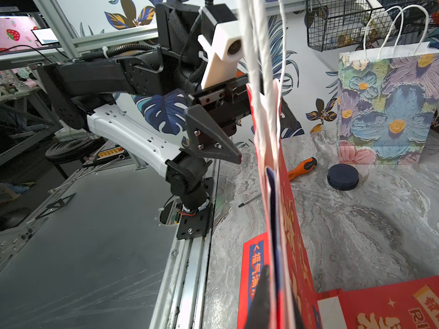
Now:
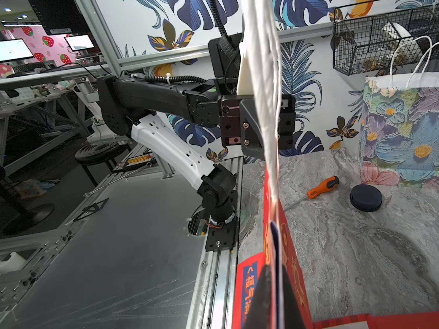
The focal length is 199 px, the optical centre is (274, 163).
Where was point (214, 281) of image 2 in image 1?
[184, 269]
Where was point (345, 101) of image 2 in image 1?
[323, 83]
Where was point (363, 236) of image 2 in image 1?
[339, 214]
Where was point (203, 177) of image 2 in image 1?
[167, 161]
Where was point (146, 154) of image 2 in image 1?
[119, 146]
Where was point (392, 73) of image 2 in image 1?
[365, 47]
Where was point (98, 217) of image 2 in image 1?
[63, 213]
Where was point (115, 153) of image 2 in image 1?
[91, 149]
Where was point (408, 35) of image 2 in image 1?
[379, 6]
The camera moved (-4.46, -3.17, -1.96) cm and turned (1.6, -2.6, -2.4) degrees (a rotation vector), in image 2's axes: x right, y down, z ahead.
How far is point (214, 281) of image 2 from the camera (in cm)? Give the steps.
In image 1: (184, 269)
Lens distortion: small, but non-square pixels can throw off triangulation
Estimated depth ≈ 43.9 cm
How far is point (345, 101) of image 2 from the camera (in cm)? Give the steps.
In image 1: (323, 83)
Lens distortion: small, but non-square pixels can throw off triangulation
Estimated depth ≈ 76.5 cm
